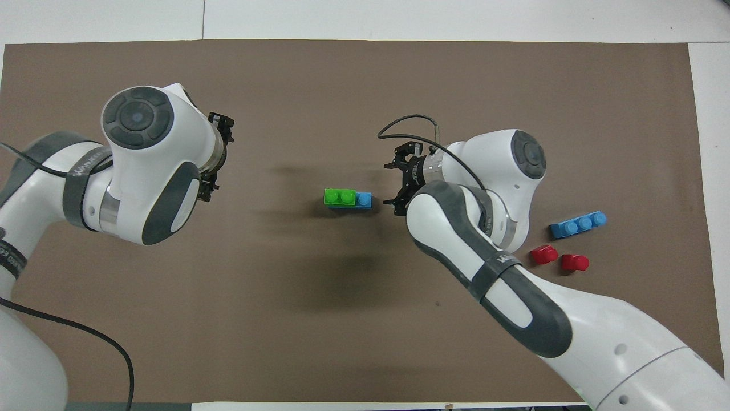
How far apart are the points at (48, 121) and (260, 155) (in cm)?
48.9
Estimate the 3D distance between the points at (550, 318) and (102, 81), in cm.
100.6
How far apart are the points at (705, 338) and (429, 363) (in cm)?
58.4
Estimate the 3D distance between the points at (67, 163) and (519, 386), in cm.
86.2
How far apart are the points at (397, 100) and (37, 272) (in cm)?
87.0
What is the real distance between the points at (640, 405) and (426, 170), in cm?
40.0
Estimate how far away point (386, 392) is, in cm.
81.4
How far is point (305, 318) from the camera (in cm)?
83.4
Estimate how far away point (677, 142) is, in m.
0.878
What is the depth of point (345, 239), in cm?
85.0
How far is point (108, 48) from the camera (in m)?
0.902
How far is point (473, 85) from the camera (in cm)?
88.9
